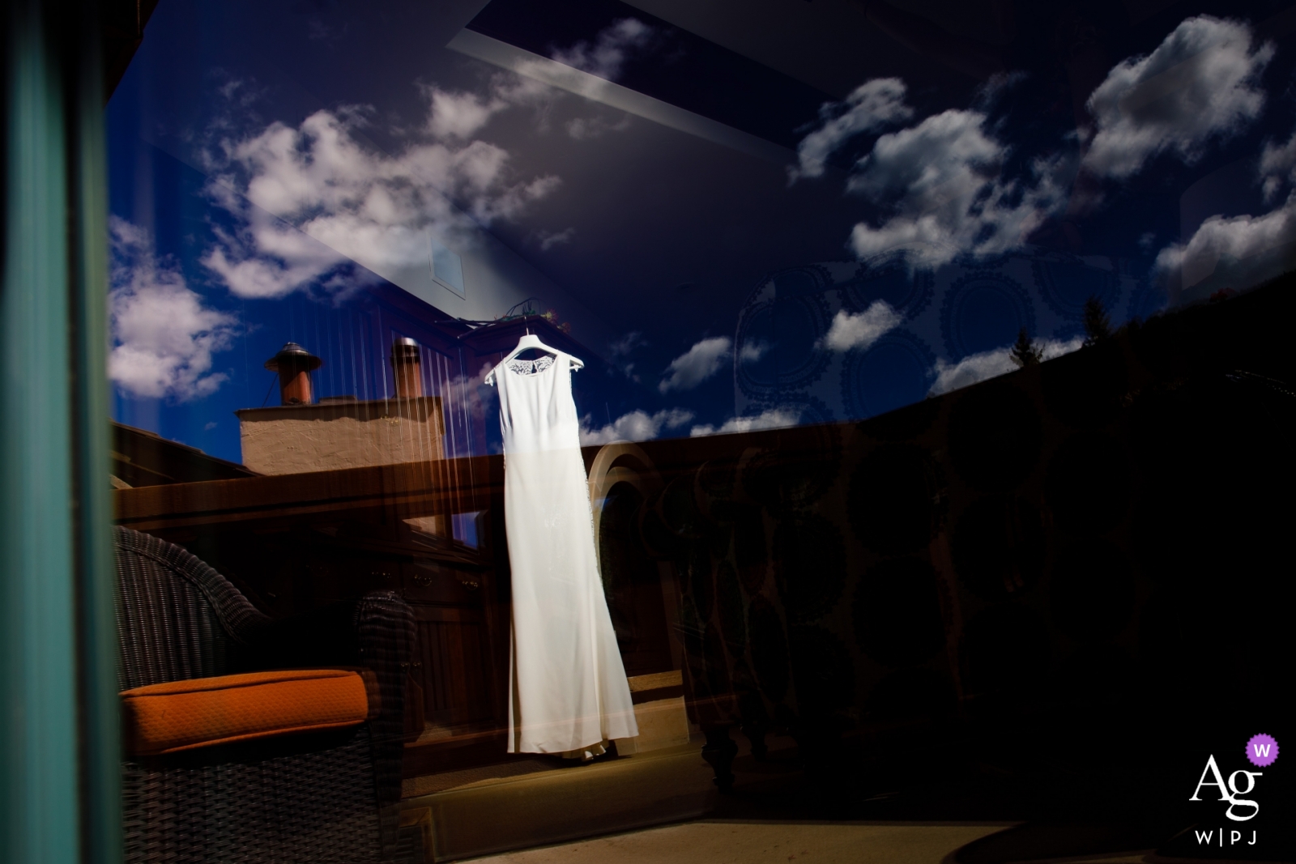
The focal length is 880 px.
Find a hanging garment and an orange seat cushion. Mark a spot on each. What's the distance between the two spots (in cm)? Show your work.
Hanging garment: at (555, 576), depth ≈ 324.7 cm
Orange seat cushion: at (241, 708), depth ≈ 182.5 cm
Gap across the image ≈ 50.3 cm
Depth gap = 324.7 − 182.5 = 142.2 cm
Total distance = √(gap across the image² + depth gap²) = √(50.3² + 142.2²) = 150.8 cm
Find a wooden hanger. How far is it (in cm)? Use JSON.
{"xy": [526, 345], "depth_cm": 349.7}
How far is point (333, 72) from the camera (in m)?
3.16
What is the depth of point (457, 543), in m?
3.45
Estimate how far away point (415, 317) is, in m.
3.42
